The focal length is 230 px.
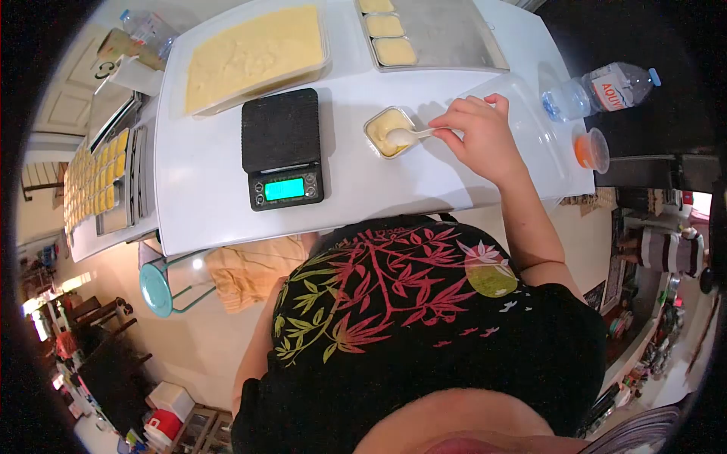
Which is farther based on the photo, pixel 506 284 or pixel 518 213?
pixel 518 213

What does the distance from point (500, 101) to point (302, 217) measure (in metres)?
0.350

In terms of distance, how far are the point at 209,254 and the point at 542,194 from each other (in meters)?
1.556

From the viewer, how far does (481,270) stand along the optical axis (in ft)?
0.681

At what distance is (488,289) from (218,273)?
146.1 centimetres

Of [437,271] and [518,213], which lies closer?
[437,271]

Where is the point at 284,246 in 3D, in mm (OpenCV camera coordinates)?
(-463, 58, 1164)

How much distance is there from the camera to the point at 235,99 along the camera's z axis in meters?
0.282

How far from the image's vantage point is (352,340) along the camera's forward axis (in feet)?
0.607

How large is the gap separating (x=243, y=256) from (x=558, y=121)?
1.483 metres

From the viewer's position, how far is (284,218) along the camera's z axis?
0.375 meters

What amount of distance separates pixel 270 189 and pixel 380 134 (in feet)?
0.638

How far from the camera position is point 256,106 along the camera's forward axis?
30.7cm

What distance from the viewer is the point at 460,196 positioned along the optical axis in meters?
0.392

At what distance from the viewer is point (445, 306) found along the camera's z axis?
0.616 feet

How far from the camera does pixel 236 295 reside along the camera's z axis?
1194 millimetres

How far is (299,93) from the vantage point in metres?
0.312

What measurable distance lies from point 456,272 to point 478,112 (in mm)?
177

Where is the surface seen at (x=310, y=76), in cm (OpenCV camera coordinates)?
(-10.1, -25.7, 30.2)

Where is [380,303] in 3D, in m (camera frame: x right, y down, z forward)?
(0.007, 0.061, 0.204)
